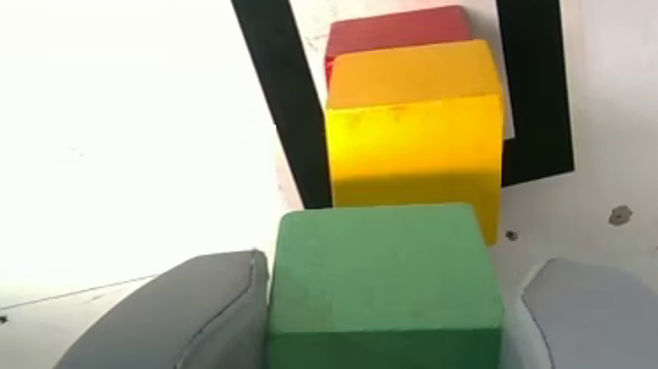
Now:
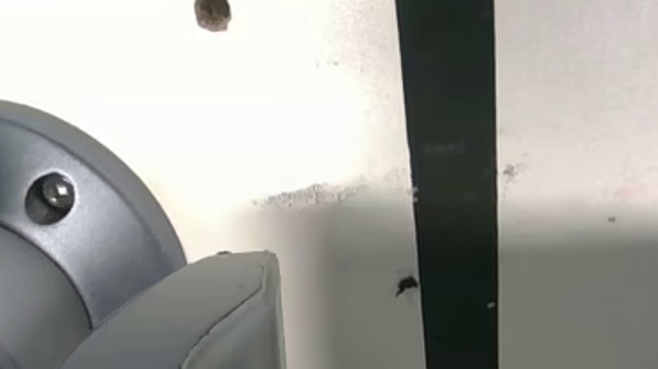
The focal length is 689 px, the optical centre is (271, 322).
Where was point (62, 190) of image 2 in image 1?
out of view
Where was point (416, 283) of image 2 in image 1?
out of view
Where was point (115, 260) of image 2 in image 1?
out of view
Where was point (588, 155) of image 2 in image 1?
out of view
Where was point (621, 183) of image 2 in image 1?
out of view
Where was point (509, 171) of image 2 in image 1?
out of view
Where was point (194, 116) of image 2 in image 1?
out of view
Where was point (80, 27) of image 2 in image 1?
out of view
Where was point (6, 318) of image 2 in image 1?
out of view
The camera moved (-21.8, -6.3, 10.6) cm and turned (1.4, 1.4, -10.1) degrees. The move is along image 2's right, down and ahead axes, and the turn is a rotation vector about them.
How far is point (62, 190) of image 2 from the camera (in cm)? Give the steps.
In image 1: out of view, so can't triangulate
Estimated depth ≈ 17.7 cm
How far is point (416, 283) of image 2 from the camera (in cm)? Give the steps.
In image 1: out of view, so can't triangulate
Estimated depth ≈ 18.4 cm
